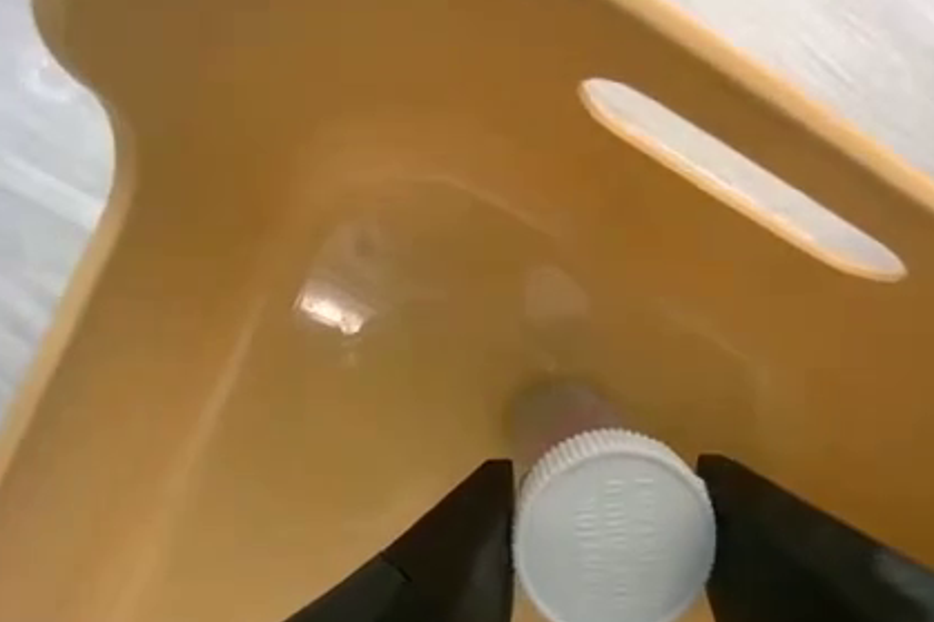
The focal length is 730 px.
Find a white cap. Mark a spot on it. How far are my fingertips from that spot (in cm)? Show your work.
Where the fingertips would meet: pixel (621, 498), depth ~ 10.9 cm
White cap: pixel (609, 536), depth ~ 8.9 cm
Ahead = object depth - fingertip depth = 8.9 - 10.9 = -2.0 cm
Right of the fingertips ~ -0.3 cm
Down from the fingertips ~ 0.1 cm
Straight-line distance = sqrt(ahead**2 + right**2 + down**2) = sqrt((-2.0)**2 + (-0.3)**2 + 0.1**2) = 2.0 cm
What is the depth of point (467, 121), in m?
0.12
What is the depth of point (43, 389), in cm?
9.6
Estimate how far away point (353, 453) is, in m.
0.15
